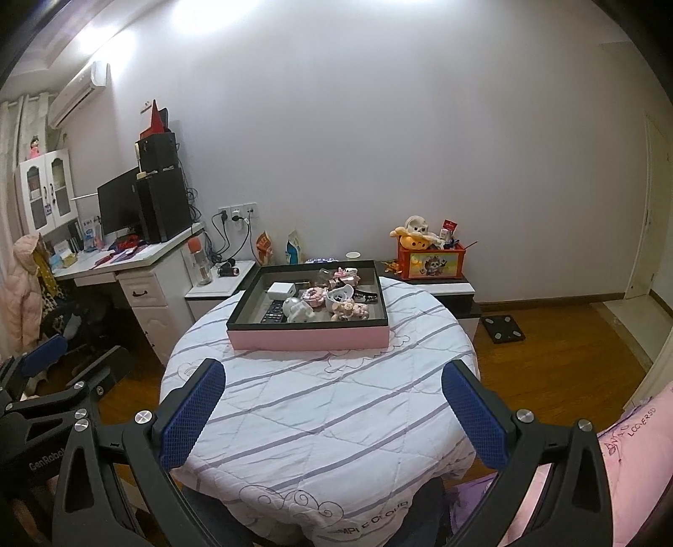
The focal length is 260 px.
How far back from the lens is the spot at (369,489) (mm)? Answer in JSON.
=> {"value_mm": 226}
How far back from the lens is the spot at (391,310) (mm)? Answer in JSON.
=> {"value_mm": 516}
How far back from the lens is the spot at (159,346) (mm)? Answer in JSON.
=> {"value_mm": 1235}
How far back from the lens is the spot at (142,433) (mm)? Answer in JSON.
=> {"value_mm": 54}
